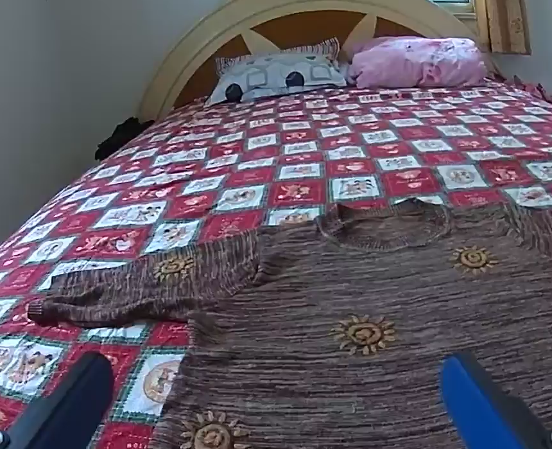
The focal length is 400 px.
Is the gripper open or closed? The gripper is open.
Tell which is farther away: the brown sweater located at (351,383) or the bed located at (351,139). It would be the bed.
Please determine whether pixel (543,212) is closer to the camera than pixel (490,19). yes
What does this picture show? A brown knit sweater with sun designs is laid out on a bed with a red and white patchwork-style cover, with pillows and a curved headboard behind and gripper fingers at the lower edges.
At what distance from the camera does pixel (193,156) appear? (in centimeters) Its depth is about 98.3 centimetres.
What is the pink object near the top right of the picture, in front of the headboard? A pink pillow
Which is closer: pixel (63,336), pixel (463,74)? Pixel (63,336) is in front.
